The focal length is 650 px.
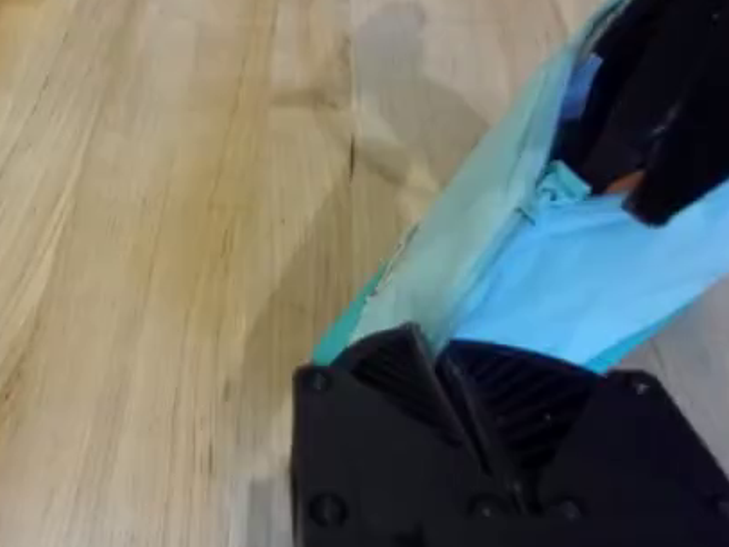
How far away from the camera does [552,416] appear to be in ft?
0.432

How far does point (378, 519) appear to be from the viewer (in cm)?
10.3

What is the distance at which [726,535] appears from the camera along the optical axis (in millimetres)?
95

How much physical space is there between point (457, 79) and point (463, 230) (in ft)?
0.653

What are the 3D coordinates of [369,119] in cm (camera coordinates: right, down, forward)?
(0.2, -8.4, 35.9)

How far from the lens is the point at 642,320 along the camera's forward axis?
0.816ft

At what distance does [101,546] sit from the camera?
22.6 centimetres

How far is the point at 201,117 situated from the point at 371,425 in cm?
26.4

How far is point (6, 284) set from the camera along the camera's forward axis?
0.907 feet

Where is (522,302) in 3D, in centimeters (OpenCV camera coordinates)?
(4.9, 0.9, 21.2)

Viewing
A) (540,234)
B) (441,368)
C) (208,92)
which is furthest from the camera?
(208,92)

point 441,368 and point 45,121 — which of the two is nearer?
point 441,368

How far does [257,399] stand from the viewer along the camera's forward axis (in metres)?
0.264

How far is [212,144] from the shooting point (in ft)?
1.100

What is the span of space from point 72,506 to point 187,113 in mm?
207

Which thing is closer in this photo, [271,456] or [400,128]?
[271,456]

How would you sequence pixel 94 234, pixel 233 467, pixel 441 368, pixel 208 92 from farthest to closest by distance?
pixel 208 92
pixel 94 234
pixel 233 467
pixel 441 368

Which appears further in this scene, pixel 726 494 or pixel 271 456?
pixel 271 456

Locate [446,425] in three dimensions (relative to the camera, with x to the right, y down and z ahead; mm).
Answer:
(15, 29, 125)

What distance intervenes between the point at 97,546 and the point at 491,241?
0.174 metres

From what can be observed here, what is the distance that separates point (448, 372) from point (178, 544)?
14.3cm

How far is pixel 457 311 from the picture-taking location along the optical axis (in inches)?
7.94

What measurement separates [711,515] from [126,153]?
0.300m
